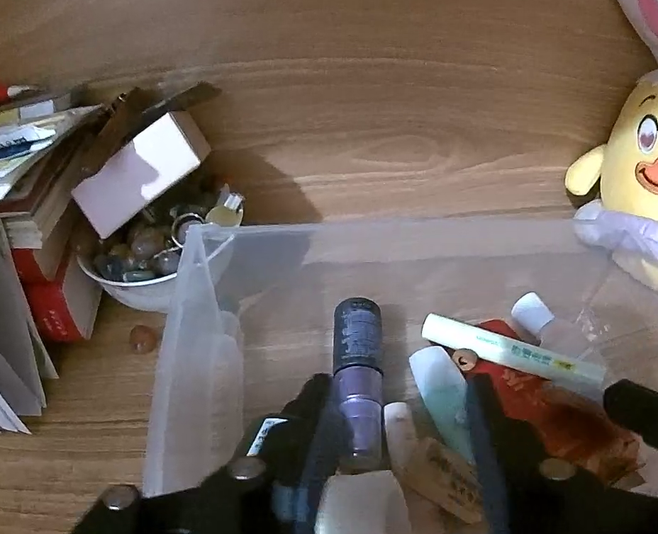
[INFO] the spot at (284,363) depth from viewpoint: 9.3 inches.
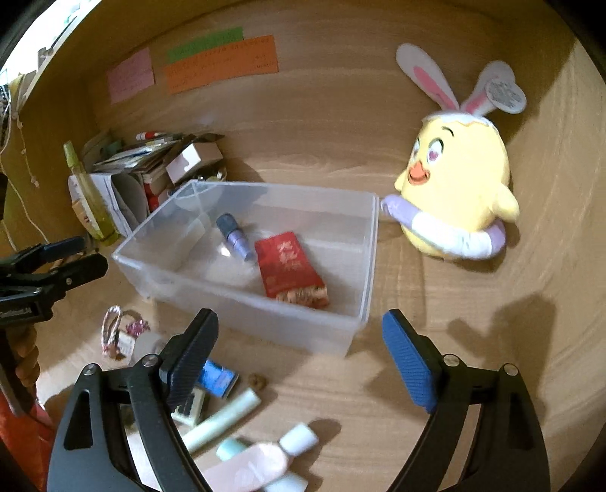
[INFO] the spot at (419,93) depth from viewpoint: 9.3 inches.
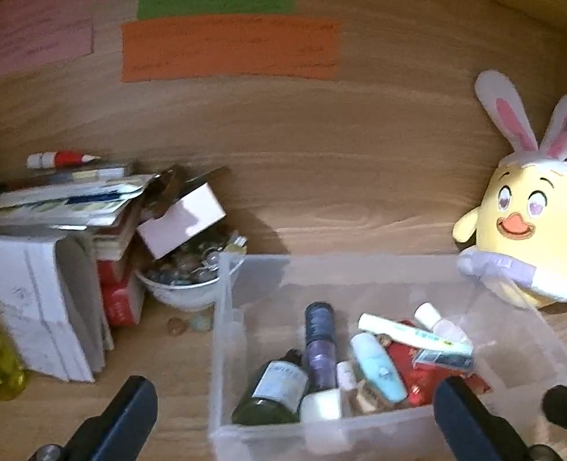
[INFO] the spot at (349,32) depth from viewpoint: 12.2 inches.
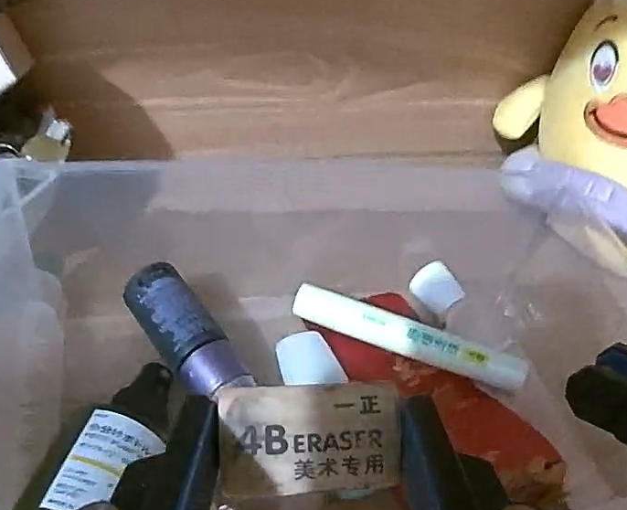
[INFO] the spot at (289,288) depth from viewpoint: 10.3 inches.
